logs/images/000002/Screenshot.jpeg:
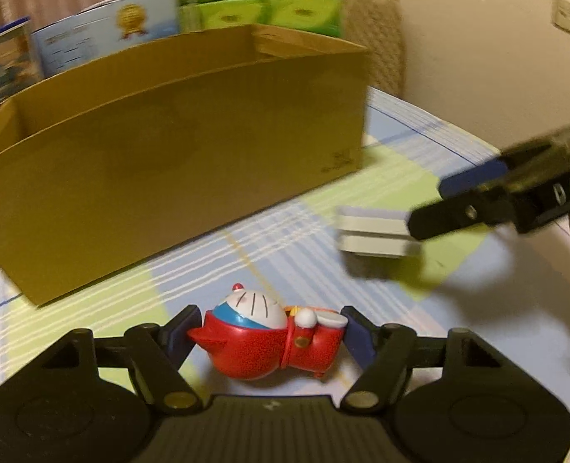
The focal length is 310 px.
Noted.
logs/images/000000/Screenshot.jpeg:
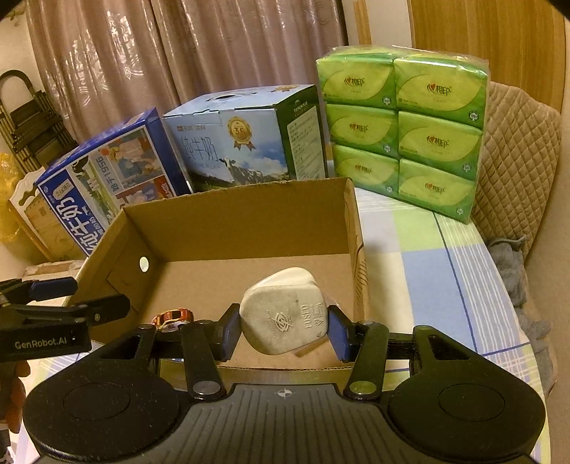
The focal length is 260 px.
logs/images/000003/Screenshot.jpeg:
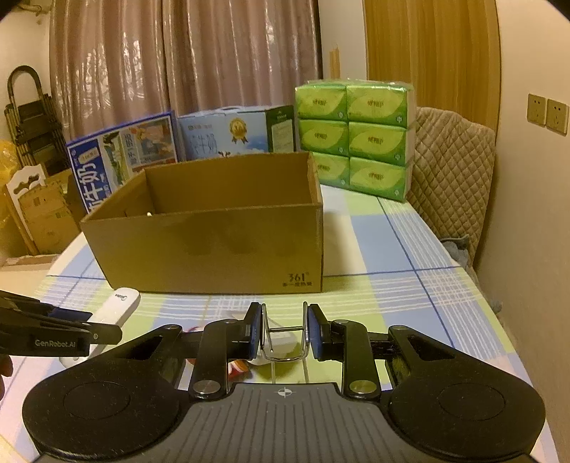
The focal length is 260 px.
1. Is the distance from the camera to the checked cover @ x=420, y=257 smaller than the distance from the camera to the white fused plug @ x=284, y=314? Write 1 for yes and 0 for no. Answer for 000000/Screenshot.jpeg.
0
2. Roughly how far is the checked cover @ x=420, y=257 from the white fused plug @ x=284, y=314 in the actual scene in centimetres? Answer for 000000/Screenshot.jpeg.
31.1 cm
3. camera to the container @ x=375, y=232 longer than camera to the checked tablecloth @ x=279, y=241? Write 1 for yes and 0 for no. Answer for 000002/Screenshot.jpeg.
0
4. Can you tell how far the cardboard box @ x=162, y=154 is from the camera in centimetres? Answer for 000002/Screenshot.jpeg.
18.2 cm
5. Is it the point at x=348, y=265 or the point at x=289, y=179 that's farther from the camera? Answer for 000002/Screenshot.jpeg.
The point at x=289, y=179
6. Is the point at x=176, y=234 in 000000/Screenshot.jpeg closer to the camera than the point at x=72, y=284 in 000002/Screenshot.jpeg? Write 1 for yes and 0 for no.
0
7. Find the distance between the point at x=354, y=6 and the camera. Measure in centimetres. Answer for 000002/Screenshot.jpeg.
65.3 cm
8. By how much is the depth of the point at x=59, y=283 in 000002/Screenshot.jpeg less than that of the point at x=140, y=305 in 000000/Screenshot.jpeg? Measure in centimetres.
18.1 cm
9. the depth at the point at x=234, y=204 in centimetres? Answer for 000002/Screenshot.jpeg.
24.4 cm
